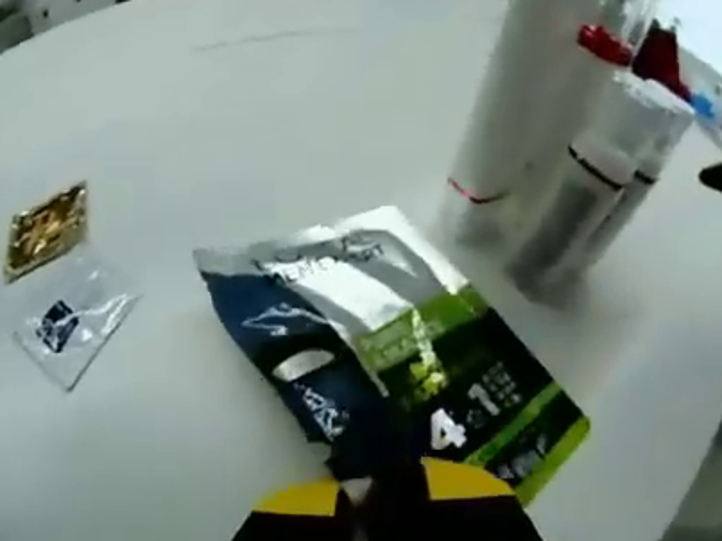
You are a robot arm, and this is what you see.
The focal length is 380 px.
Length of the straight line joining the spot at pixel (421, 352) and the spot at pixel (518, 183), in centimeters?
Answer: 10.1 cm
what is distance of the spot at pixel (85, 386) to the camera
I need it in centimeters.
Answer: 13.1 cm
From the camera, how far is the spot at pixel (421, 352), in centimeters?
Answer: 15.6 cm
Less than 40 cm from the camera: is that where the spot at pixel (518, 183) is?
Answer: yes
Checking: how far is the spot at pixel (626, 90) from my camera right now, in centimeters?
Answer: 10.4 cm
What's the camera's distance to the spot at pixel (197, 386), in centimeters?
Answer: 14.2 cm
